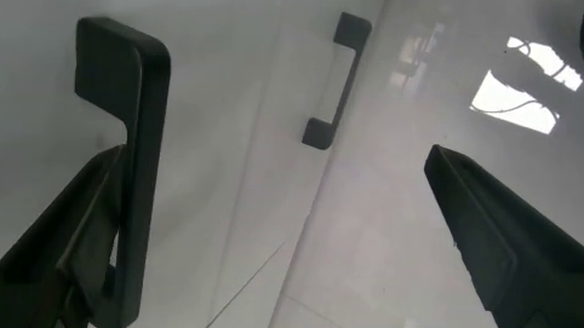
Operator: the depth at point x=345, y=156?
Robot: 0.547 m.
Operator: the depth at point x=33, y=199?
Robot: 0.119 m.
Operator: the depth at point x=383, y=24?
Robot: 0.487 m.
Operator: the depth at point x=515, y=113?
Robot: 0.458 m.
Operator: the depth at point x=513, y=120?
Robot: 0.460 m.
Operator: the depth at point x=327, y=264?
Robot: 0.603 m.
